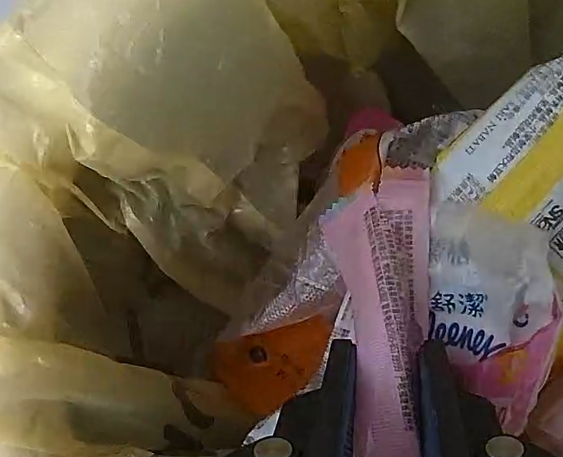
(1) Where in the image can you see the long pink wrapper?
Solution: (382, 265)
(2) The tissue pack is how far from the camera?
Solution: Roughly 97 millimeters.
